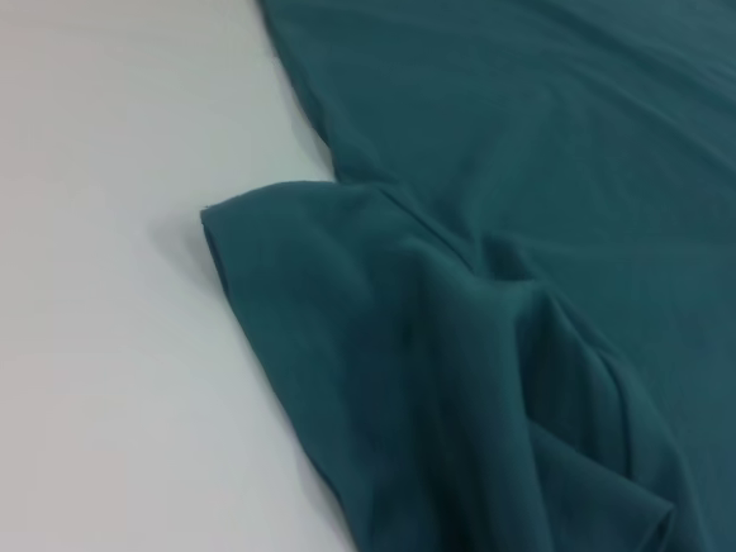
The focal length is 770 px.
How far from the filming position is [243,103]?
1.174 ft

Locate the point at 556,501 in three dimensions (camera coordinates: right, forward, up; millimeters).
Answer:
(55, 228, -66)

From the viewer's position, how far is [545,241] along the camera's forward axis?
1.125ft

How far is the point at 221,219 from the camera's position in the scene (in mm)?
271

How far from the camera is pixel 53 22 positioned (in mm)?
357

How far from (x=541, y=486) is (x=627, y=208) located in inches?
7.98

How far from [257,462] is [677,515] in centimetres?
12.4

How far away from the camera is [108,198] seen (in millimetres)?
282

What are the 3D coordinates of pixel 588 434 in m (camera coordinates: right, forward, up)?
(0.070, 0.247, -0.051)

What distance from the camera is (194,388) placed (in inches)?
9.18

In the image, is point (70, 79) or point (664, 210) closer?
point (70, 79)

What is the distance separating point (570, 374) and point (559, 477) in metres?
0.041

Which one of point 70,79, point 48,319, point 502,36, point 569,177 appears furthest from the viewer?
point 502,36

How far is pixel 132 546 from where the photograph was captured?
0.634 ft

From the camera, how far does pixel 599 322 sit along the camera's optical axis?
0.314 m

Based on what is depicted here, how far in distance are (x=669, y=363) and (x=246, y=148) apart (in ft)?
0.639

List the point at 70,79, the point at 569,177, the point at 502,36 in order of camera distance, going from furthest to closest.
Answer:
the point at 502,36 → the point at 569,177 → the point at 70,79

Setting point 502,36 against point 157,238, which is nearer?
point 157,238

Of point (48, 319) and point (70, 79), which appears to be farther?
point (70, 79)

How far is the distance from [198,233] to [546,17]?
373 mm

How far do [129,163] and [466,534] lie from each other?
0.185 meters

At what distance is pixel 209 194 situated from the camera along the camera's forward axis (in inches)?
11.90

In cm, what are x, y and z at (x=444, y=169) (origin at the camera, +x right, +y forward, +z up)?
(3.6, 36.4, 5.1)
